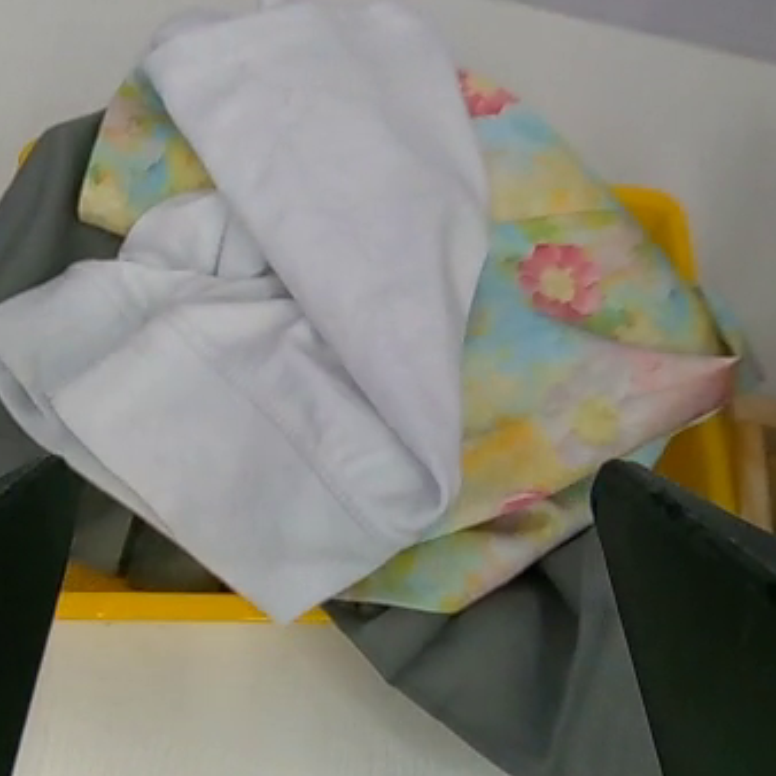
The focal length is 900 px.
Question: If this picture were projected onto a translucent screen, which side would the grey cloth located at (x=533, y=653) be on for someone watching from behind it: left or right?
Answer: left

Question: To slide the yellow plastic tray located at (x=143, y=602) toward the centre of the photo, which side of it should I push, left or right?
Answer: left

